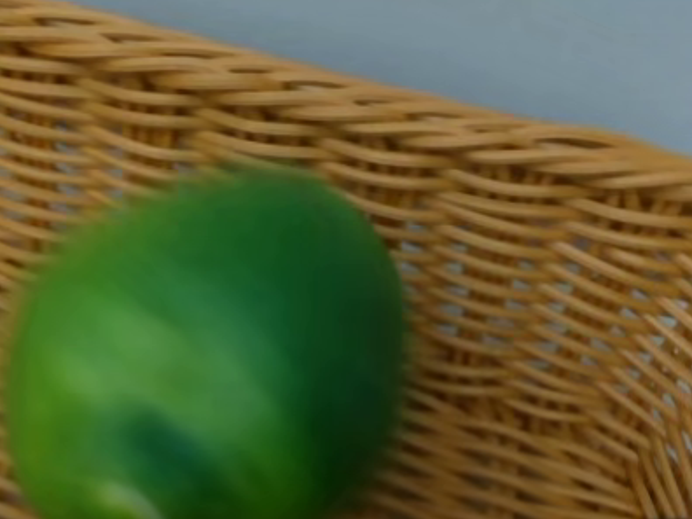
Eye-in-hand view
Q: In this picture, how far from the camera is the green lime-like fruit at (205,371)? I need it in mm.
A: Roughly 161 mm from the viewpoint.
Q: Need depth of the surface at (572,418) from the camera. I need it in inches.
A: Depth: 9.1 in.
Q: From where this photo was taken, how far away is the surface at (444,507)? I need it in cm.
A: Approximately 21.7 cm.
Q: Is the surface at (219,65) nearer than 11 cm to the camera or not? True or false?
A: false
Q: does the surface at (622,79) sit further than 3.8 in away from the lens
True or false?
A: true
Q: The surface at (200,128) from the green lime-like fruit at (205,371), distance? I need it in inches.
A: About 2.4 in, straight-line.
